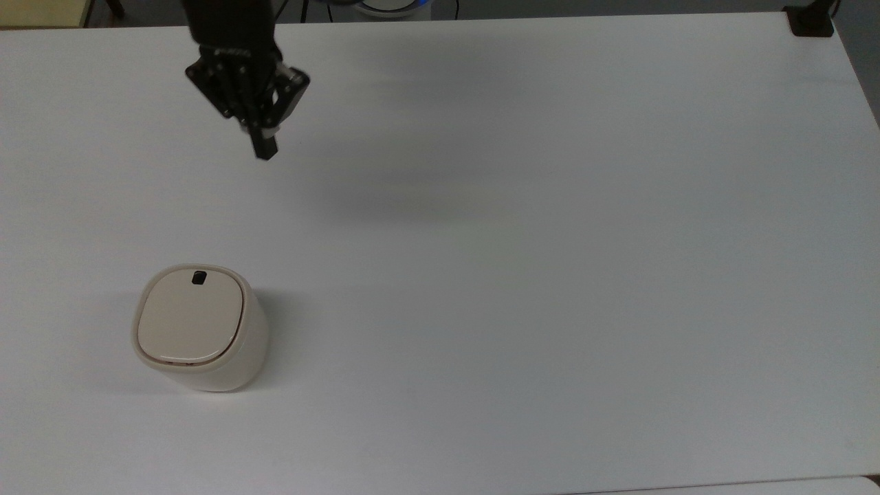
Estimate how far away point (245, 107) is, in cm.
58.9
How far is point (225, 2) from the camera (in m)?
0.497
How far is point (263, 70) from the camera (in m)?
0.549
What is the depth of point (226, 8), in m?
0.500
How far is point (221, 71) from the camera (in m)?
0.559
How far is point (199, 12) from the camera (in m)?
0.503
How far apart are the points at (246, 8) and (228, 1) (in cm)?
1.6
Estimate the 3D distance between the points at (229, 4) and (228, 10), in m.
0.006
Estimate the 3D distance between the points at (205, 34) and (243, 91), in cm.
6.4
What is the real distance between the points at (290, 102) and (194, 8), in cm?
10.8
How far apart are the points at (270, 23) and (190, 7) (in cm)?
6.5
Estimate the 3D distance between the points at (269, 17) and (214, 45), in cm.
5.2
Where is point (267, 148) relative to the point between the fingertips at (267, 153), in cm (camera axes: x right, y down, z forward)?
0.4, -0.3, -1.5
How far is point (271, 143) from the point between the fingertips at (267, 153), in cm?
2.4
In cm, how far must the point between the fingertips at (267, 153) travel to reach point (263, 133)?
3.2
